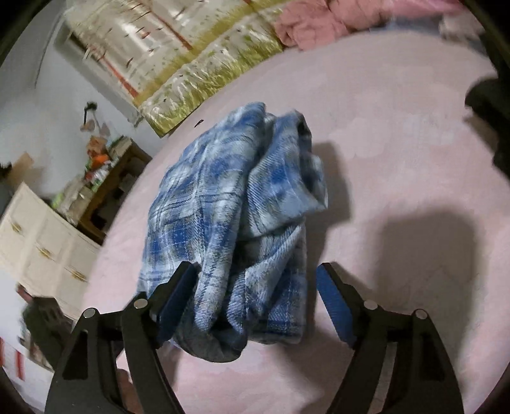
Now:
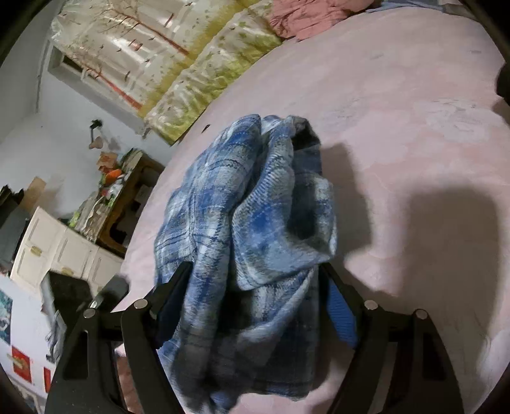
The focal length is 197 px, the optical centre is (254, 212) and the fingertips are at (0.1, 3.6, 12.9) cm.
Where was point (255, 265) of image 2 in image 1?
[271, 210]
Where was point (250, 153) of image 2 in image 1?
[258, 133]
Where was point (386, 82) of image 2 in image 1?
[374, 94]
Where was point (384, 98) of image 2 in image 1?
[370, 108]
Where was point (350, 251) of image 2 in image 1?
[331, 225]
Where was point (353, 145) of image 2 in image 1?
[339, 142]
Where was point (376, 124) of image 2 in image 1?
[360, 127]
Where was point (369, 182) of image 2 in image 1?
[350, 170]
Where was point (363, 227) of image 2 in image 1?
[344, 204]
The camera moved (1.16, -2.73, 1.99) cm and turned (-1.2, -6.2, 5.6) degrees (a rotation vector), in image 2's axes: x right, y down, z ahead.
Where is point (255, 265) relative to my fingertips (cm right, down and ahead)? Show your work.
Match in image 1: (271, 210)
Lens distortion: small
Corrected for the turn = (271, 210) rotated by (1.2, 6.2, -5.6) degrees = (292, 203)
Disparity in y = 203 - 265 = -62 px
Pixels from centre = 203 - 212 = -9 px
Depth = (focal length · move down - pixels from centre · move ahead) / disparity = (197 · (-2.73) - (-9) · 1.99) / (-62) = (-537.81 - (-17.91)) / (-62) = -519.9 / (-62) = 8.4 cm
Right of the camera = (x - centre x) · depth / focal length = (255 - 254) · 8.4 / 197 = 0.0 cm
Down from the camera = (y - centre y) · depth / focal length = (265 - 212) · 8.4 / 197 = 2.3 cm
From the fingertips = (right, down, depth) - fingertips = (0.0, 2.3, 8.4) - (0.1, 3.6, 12.9) = (-0.1, -1.3, -4.5) cm
Is that point where the fingertips would close? no
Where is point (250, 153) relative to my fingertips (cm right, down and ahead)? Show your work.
Match in image 1: (258, 133)
Lens distortion: too large to triangulate
Estimated depth ≈ 11.0 cm
Right of the camera ≈ -0.3 cm
Down from the camera ≈ -3.5 cm
From the fingertips = (right, down, depth) - fingertips = (-0.3, -3.5, 11.0) - (0.1, 3.6, 12.9) = (-0.4, -7.1, -1.9) cm
Is that point where the fingertips would close? no
